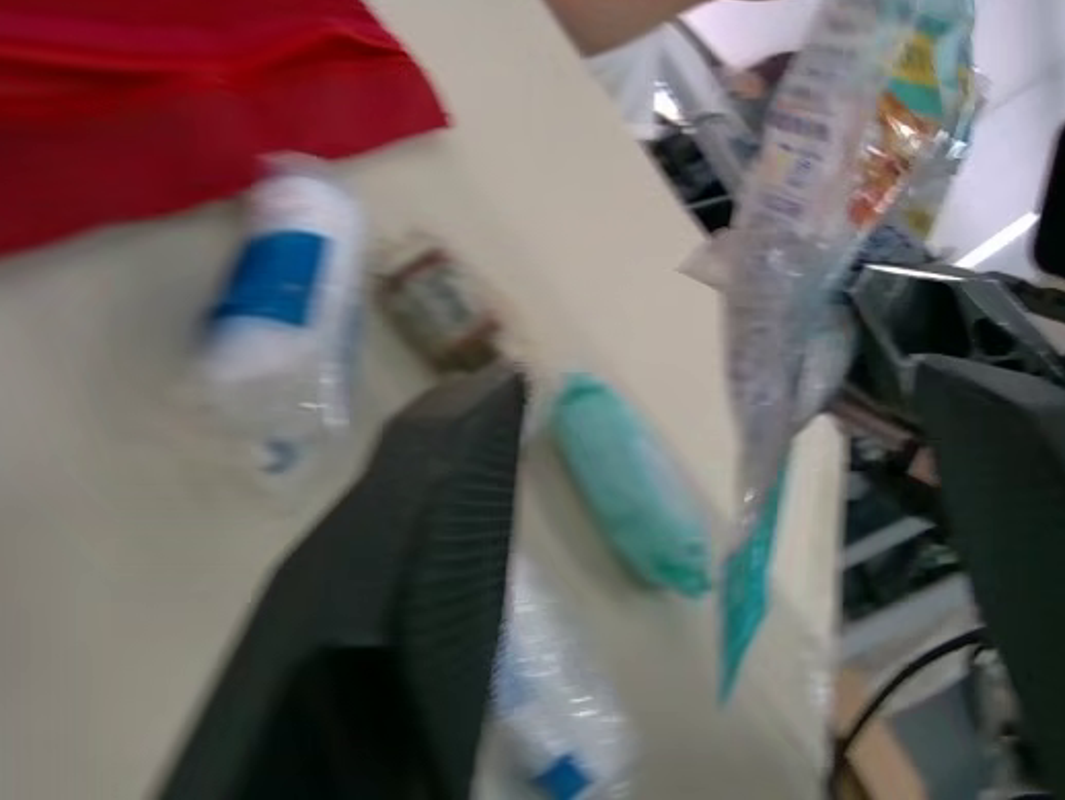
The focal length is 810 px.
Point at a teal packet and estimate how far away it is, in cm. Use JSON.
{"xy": [630, 480], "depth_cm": 30.8}
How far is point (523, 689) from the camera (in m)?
0.211
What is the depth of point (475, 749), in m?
0.076
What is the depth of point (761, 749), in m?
0.315
